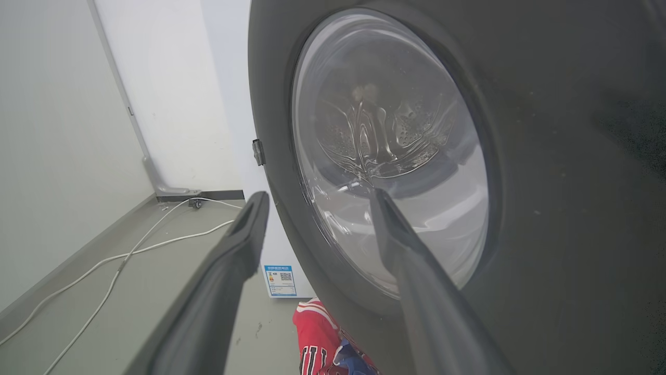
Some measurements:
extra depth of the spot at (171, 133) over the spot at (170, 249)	16.0 cm
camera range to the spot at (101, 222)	94.1 cm
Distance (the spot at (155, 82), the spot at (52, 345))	92.4 cm
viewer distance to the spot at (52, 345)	62.0 cm
